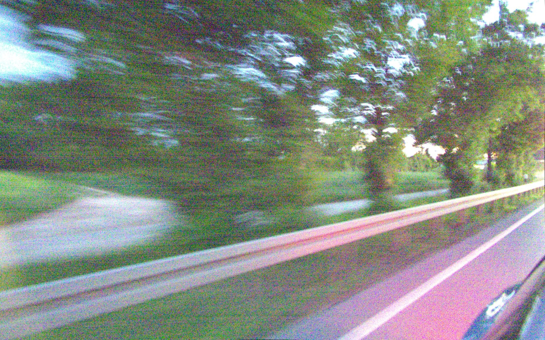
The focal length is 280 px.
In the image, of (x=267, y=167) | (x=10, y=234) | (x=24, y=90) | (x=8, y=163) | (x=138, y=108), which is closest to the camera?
(x=24, y=90)

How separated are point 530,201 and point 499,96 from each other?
5.32 metres

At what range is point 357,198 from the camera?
20.7 metres

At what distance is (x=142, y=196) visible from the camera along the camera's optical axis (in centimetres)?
1774

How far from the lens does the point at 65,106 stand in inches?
177

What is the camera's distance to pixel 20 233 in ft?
29.8

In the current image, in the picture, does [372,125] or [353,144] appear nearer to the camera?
[353,144]

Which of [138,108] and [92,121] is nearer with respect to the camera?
[92,121]

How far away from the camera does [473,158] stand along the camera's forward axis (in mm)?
15851

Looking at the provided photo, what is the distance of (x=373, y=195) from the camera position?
11.6 m

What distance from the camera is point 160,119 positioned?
17.1 feet

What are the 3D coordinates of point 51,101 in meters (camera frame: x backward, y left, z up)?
(-4.36, 3.36, 0.97)

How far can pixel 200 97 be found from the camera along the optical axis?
219 inches

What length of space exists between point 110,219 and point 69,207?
12.8 ft

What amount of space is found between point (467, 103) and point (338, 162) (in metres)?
41.5

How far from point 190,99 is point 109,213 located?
9.47 m

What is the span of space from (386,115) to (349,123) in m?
2.20

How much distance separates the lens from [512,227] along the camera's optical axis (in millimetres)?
7166

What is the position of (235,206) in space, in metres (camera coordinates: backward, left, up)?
(-6.58, 0.77, -0.91)

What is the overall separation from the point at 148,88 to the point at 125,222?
319 inches

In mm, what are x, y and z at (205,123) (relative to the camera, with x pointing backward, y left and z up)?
(-6622, 1488, 968)

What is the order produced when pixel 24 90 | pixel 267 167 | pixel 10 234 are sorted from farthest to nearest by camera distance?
pixel 10 234 → pixel 267 167 → pixel 24 90

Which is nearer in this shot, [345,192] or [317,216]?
[317,216]
